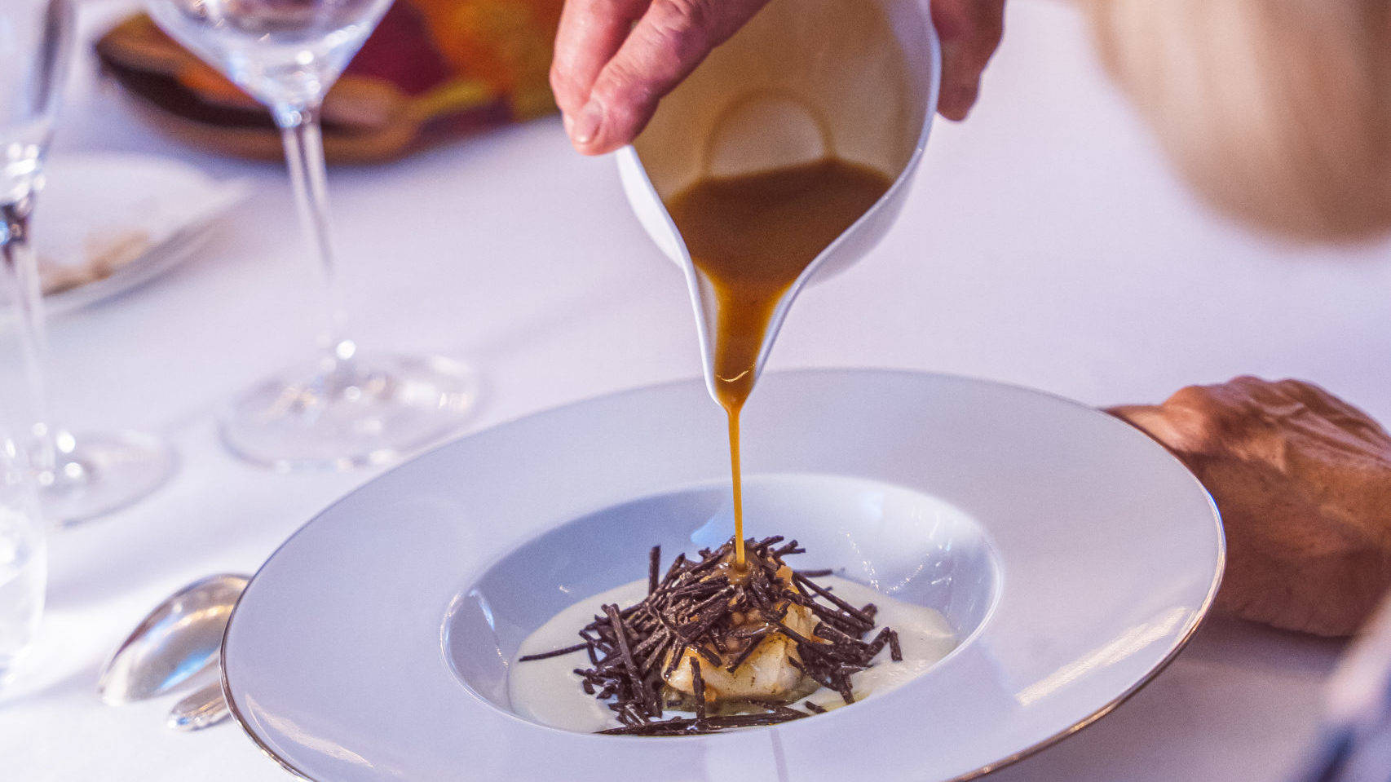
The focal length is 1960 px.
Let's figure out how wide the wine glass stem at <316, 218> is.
~9 millimetres
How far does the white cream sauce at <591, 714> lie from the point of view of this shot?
~464 millimetres
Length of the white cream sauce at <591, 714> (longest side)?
~109 millimetres
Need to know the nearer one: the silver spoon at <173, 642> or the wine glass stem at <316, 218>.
The silver spoon
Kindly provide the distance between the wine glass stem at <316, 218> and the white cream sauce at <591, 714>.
~257 millimetres
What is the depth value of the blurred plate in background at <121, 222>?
~722 millimetres
